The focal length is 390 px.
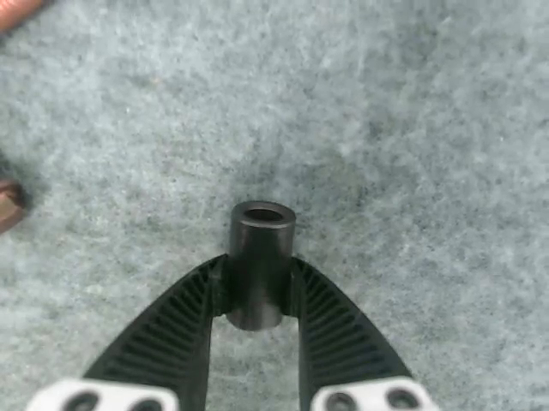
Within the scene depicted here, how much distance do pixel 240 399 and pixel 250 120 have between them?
3.91 inches

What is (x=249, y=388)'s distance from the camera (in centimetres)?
14.0

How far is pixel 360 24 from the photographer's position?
0.117 meters

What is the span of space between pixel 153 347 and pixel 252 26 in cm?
9.3

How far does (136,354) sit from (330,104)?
88 millimetres

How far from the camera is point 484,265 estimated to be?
0.134 m

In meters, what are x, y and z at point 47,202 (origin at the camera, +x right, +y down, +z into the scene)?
(-0.076, -0.001, 0.125)

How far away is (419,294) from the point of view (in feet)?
0.445

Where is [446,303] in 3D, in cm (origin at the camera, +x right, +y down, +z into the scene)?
(5.8, 3.4, 13.7)

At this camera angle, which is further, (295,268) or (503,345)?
(503,345)

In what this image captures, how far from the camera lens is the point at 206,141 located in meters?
0.123

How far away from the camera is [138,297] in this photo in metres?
0.132

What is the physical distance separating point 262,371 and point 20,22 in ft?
0.447

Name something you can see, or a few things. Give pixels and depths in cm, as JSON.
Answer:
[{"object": "black sleeve", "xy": [260, 248], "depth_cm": 10.8}]

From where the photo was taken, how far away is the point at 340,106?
0.121m

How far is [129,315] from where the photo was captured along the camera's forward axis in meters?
0.133
